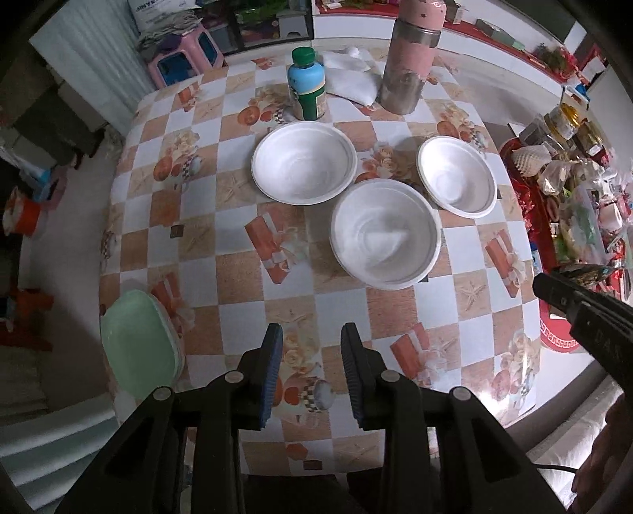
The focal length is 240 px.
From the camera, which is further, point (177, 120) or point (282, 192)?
point (177, 120)

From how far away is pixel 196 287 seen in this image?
0.31 metres

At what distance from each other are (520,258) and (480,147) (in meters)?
0.20

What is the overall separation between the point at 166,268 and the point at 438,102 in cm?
55.6

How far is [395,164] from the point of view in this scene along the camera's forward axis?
1.052 ft

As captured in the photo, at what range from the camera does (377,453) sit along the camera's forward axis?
25.7 cm

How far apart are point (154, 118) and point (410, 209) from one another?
20.72 inches

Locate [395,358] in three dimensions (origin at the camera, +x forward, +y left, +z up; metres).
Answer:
(0.280, -0.106, -0.112)

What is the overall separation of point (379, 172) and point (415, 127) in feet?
0.42

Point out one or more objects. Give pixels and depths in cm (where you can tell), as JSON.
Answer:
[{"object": "pale green plate", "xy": [139, 344], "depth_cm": 28.9}, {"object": "green-capped bottle", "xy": [309, 85], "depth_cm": 26.1}, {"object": "white cloth bag", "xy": [352, 79], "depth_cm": 31.4}, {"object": "pink stool", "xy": [186, 59]}, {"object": "checked tablecloth", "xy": [245, 289], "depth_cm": 30.3}]

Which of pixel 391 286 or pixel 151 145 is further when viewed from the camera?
pixel 151 145

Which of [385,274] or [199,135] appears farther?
[199,135]

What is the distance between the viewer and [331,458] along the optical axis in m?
0.26

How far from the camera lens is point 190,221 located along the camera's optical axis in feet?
1.06

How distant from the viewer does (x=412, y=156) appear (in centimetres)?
32.2

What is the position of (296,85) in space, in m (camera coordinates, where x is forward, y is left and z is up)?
(0.262, 0.020, 0.252)

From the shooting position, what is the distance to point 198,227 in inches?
12.62

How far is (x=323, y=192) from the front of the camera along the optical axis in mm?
295
